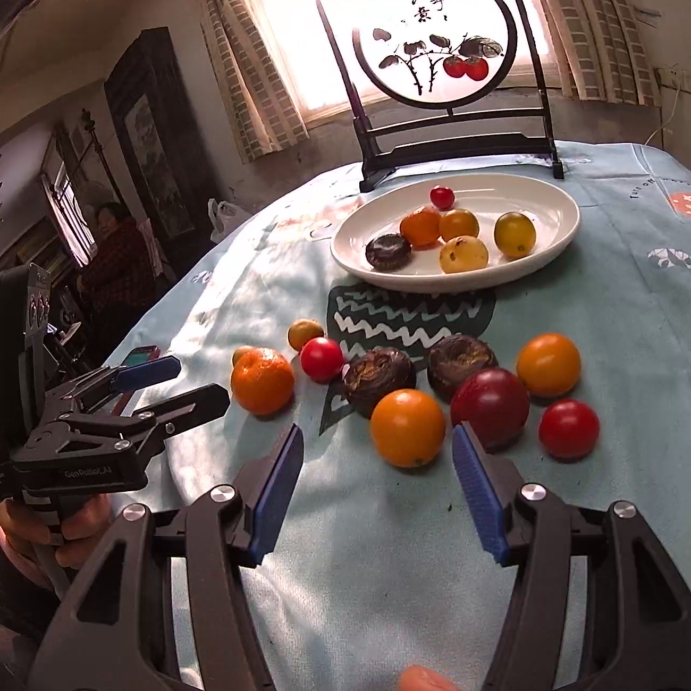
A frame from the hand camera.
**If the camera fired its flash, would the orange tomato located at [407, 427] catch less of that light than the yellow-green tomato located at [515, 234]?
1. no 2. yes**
1

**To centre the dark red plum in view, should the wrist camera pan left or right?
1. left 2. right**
2

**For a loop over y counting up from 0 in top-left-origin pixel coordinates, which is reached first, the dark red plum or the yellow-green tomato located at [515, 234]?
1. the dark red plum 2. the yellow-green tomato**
2

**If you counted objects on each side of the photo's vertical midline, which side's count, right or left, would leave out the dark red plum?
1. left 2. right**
1

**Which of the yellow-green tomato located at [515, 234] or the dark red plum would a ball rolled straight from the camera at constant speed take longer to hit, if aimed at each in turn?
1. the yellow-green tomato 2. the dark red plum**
1

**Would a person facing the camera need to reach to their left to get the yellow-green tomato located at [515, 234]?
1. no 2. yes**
2

